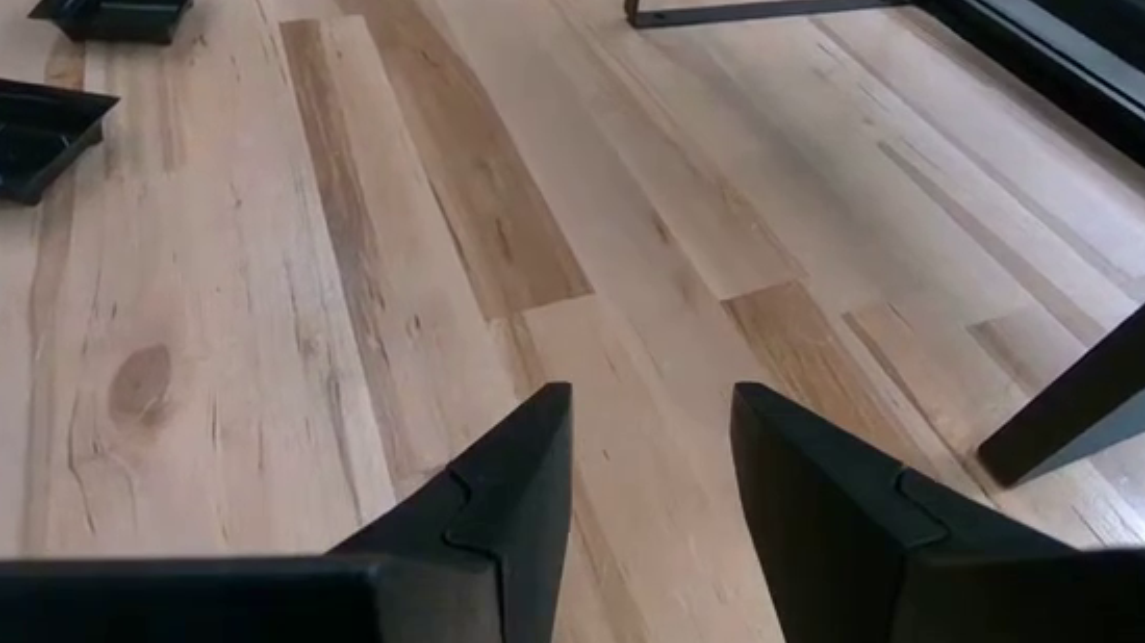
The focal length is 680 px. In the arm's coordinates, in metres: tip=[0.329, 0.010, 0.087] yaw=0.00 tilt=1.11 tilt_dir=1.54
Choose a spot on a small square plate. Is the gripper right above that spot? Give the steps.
Small square plate: pixel (9, 132)
Going straight down, the gripper lands at: (624, 617)
Offset right in the image ≈ -0.248 m
Offset up in the image ≈ 0.174 m
Image right, in the arm's axes = (cos(yaw), sin(yaw)) = (cos(0.00), sin(0.00)) = (1.000, 0.000)
Image up, in the arm's axes = (-sin(yaw), cos(yaw)) = (0.000, 1.000)
Move = offset right * image right + offset up * image up = -0.248 * (1.000, 0.000) + 0.174 * (0.000, 1.000) = (-0.248, 0.174) m
Goal = tip + move = (0.329, 0.010) + (-0.248, 0.174) = (0.081, 0.184) m
Distance to move = sqrt((-0.248)^2 + 0.174^2) = 0.303 m
Lined up (within 0.02 m)? 0.303 >= 0.02, so no
